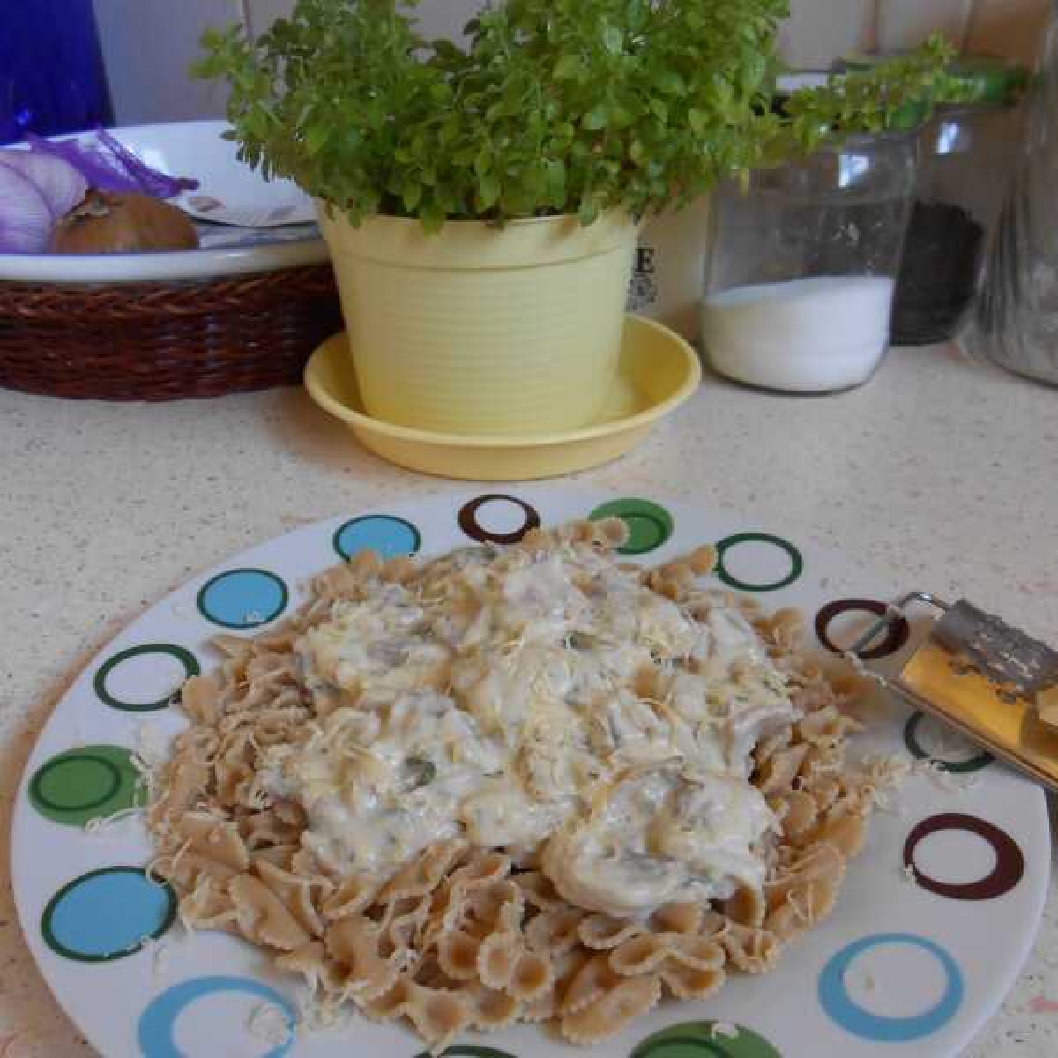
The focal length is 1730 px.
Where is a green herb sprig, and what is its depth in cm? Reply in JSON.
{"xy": [875, 96], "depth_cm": 64.9}
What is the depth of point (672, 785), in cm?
49.5
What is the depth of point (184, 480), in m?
0.675
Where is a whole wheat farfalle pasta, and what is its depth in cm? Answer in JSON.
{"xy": [514, 785], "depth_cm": 50.1}
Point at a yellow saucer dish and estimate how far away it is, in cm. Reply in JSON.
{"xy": [521, 454], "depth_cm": 64.7}
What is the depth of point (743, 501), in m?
0.658
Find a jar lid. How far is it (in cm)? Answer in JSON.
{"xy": [967, 71], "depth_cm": 70.1}
